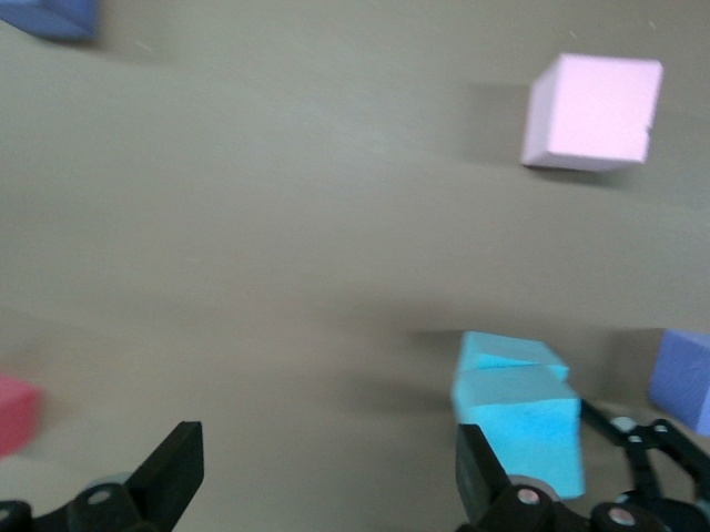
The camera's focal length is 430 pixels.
**Tell me which of the spot at pixel (445, 47) and the spot at pixel (40, 187) is more distant from the lens.**
The spot at pixel (40, 187)

**Depth reading at the spot at pixel (460, 150)?**
335 mm

**camera to the spot at pixel (41, 285) distance pls**
391 mm

